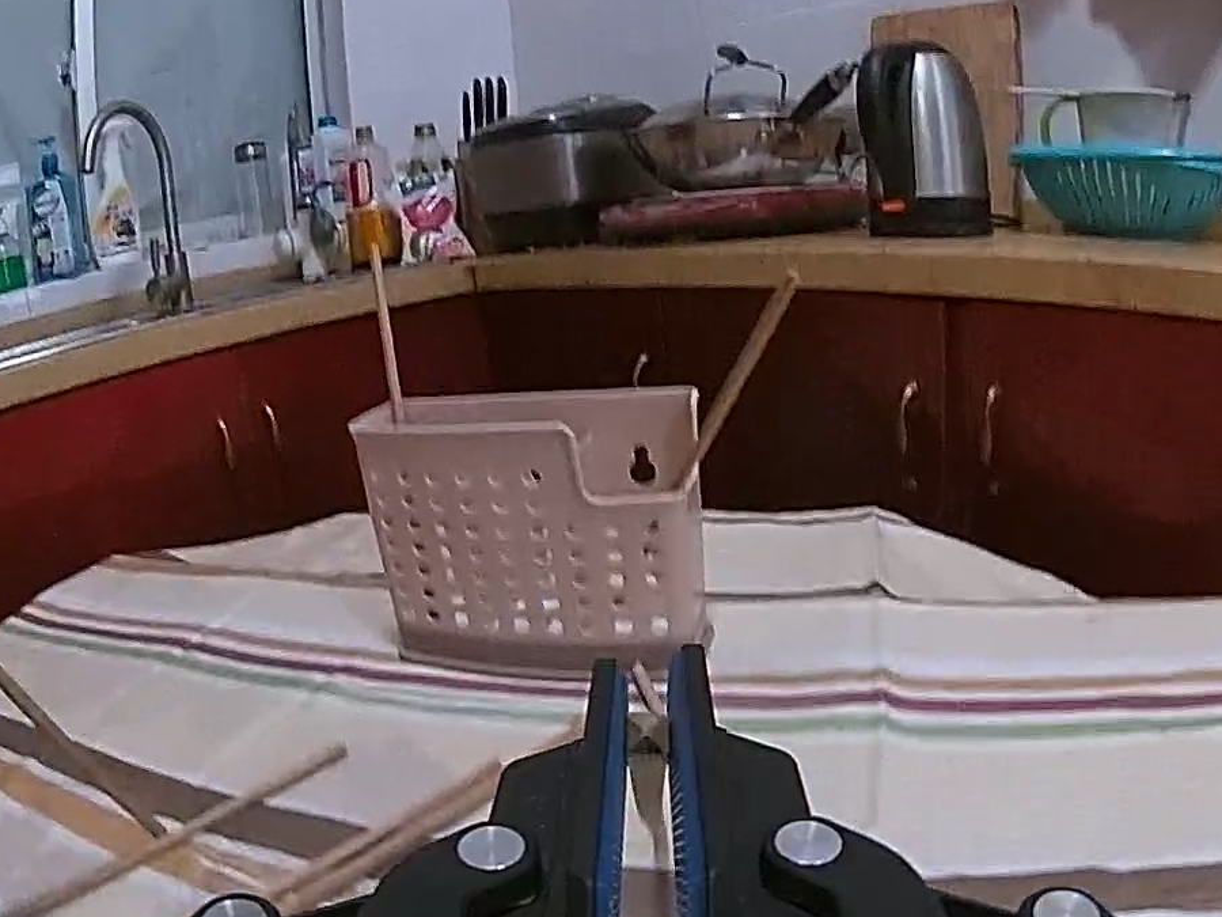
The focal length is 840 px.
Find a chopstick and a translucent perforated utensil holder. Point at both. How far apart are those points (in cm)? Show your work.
Chopstick: at (288, 777), depth: about 37.9 cm
Translucent perforated utensil holder: at (538, 537), depth: about 43.1 cm
Difference in the image plane: about 17.6 cm
Depth difference = 43.1 - 37.9 = 5.2 cm
Straight-line distance = sqrt(difference in the image plane^2 + depth difference^2) = sqrt(17.6^2 + 5.2^2) = 18.4 cm
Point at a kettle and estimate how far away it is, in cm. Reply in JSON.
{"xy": [922, 127], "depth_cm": 82.6}
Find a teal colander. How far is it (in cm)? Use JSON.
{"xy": [1141, 194], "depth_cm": 79.0}
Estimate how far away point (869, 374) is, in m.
0.784
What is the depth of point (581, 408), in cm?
46.6
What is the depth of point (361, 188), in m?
1.428
